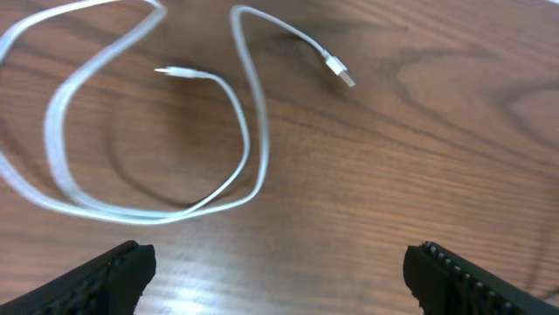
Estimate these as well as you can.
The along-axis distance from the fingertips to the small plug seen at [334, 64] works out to 0.160 meters.
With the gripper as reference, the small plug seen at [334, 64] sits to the right.
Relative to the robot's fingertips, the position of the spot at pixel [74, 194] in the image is higher.
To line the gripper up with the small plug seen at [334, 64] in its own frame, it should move 0.042 meters to the right and 0.040 meters up.
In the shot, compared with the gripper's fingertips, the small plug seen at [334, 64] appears higher.
